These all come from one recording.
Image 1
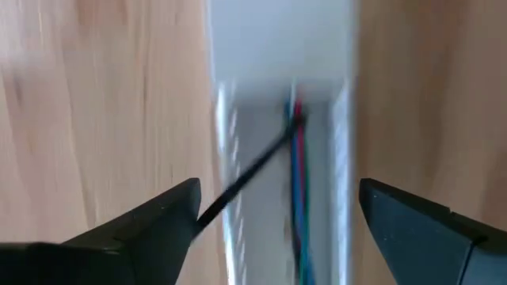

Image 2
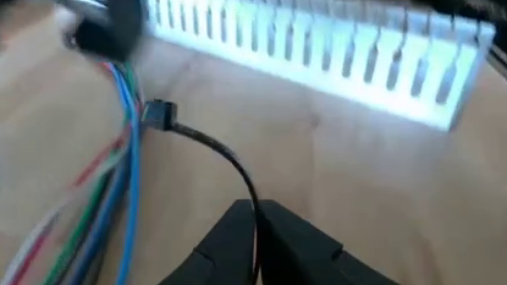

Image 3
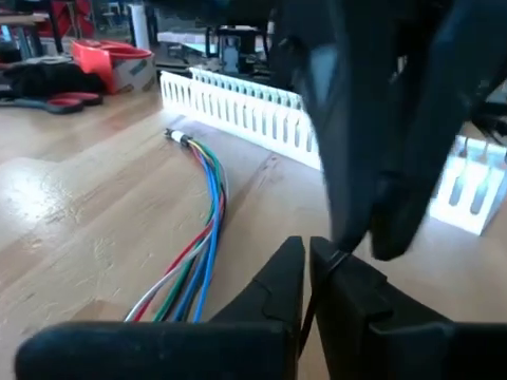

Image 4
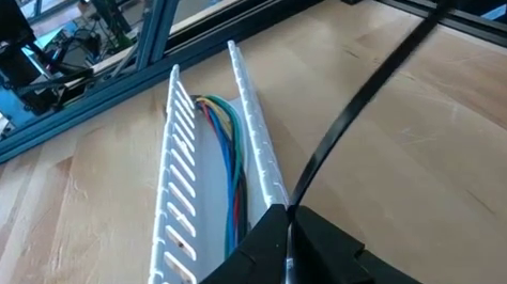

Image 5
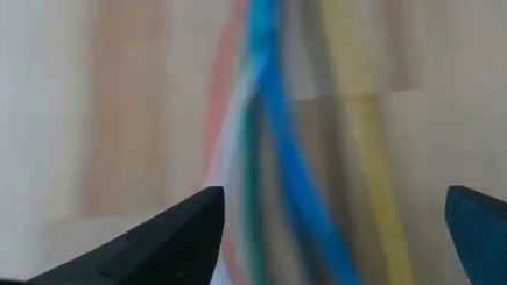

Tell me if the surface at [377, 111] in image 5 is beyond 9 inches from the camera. no
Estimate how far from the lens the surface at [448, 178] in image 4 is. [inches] 6.3 inches.
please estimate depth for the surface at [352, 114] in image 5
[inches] 4.9 inches, roughly.
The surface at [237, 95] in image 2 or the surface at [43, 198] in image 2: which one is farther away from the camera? The surface at [237, 95] in image 2 is further.
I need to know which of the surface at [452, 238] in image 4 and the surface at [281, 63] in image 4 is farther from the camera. That would be the surface at [281, 63] in image 4.
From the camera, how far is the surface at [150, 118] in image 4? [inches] Somewhere near 12.9 inches.
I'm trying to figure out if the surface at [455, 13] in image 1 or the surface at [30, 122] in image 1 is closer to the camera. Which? The closer one is the surface at [455, 13] in image 1.
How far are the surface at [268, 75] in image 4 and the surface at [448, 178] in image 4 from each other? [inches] It's about 7.1 inches.
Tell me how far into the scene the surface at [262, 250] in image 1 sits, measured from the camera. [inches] Somewhere near 6.5 inches.
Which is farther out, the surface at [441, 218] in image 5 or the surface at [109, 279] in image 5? The surface at [441, 218] in image 5 is further.
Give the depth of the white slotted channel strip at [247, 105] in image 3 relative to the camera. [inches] I'd estimate 13.8 inches.
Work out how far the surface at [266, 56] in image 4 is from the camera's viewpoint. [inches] Looks like 13.2 inches.
